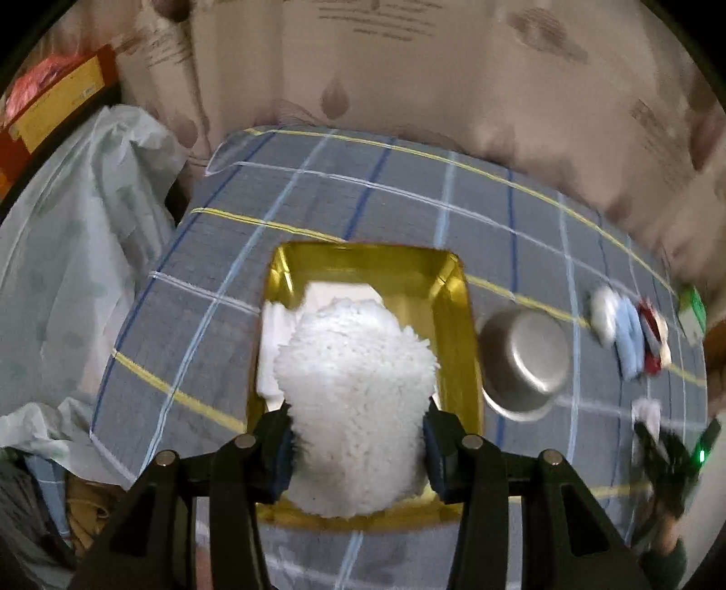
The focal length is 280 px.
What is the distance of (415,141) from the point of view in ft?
1.346

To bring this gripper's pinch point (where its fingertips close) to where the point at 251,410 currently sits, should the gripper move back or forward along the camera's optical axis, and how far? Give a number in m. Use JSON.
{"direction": "forward", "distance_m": 0.054}

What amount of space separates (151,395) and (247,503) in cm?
25.1

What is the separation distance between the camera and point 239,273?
285 millimetres

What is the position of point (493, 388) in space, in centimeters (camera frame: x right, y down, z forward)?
(13.1, 7.4, 24.1)

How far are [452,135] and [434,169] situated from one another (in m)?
0.084

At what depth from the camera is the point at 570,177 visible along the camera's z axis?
34.7cm

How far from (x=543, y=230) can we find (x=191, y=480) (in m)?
0.476

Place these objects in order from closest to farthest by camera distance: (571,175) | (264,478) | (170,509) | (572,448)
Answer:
(170,509) < (264,478) < (572,448) < (571,175)

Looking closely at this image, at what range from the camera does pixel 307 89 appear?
0.363m

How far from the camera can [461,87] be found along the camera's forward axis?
0.962 feet

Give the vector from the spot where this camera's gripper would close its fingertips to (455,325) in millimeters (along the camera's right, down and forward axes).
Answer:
(91, -23, 118)

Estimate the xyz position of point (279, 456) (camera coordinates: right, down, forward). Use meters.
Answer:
(-0.024, 0.044, 0.074)

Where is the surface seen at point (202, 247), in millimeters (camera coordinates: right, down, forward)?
(-192, -81, 298)

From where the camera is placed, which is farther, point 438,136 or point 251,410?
point 438,136

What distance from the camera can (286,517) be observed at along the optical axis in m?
0.154

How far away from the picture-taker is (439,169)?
38.1 cm

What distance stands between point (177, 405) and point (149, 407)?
0.122 ft

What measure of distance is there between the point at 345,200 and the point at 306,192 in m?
0.057

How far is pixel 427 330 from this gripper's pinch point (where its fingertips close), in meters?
0.155

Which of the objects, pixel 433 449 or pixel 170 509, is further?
pixel 433 449

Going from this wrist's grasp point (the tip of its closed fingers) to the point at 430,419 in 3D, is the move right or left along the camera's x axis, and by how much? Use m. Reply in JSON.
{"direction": "right", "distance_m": 0.026}

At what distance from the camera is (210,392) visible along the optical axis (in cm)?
22.8

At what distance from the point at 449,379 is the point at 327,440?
0.184 meters

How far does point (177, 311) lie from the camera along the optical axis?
0.853 ft

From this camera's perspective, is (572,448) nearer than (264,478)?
No

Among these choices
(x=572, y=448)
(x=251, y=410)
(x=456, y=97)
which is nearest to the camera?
(x=251, y=410)
